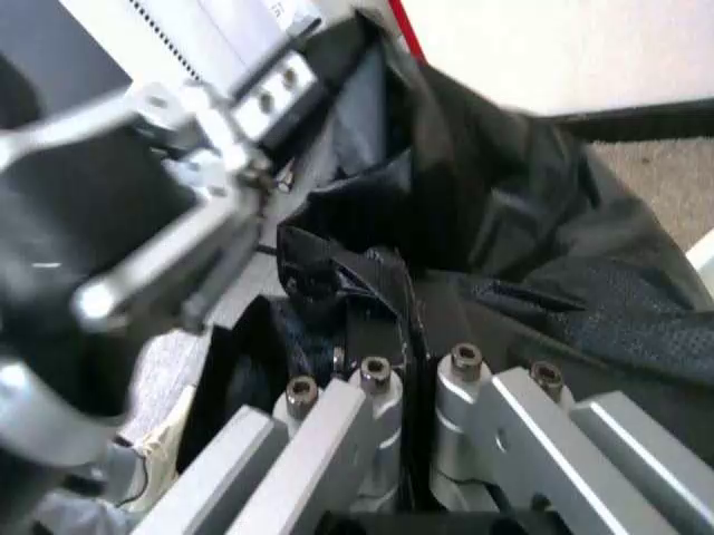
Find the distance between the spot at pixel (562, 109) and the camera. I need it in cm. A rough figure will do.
61

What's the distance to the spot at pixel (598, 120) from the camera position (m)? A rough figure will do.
0.58

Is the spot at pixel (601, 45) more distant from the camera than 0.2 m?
yes

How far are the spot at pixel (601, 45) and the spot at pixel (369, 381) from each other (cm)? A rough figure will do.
60

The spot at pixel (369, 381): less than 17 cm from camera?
yes

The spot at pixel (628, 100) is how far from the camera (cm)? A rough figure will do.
54

